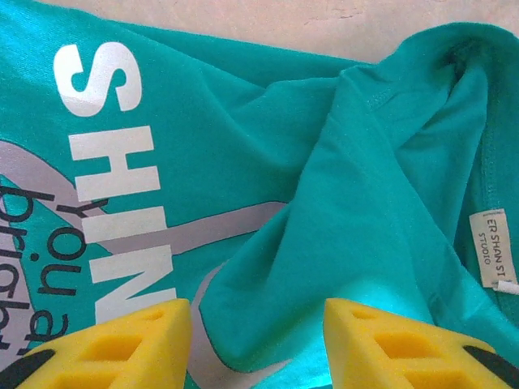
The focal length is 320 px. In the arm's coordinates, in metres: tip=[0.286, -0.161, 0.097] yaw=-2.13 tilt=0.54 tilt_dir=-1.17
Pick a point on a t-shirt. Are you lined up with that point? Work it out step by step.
T-shirt: pixel (256, 182)
Where the gripper would land: (227, 282)
Offset right in the picture ~ 0.021 m
Offset up in the picture ~ 0.040 m
Picture right, in the arm's axes = (cos(yaw), sin(yaw)) = (cos(-2.13), sin(-2.13)) = (-0.531, -0.848)
Picture up, in the arm's axes = (-sin(yaw), cos(yaw)) = (0.848, -0.531)
Move = offset right * picture right + offset up * picture up = 0.021 * (-0.531, -0.848) + 0.040 * (0.848, -0.531) = (0.023, -0.039) m
New position = tip + move = (0.286, -0.161) + (0.023, -0.039) = (0.309, -0.200) m
Length of the move = sqrt(0.023**2 + (-0.039)**2) = 0.045 m
Lined up (within 0.02 m)? 0.045 >= 0.02, so no
